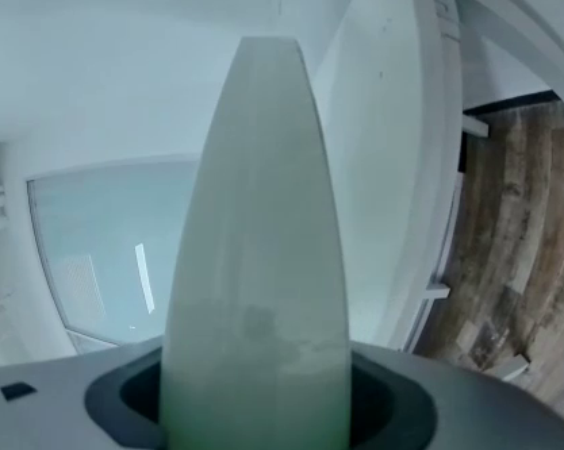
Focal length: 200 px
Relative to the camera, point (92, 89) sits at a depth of 48 centimeters.
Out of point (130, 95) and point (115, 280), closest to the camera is point (130, 95).
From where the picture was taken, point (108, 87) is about 51 centimeters away.
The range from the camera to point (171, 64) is 47 centimeters.
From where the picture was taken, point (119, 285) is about 86 centimeters away.
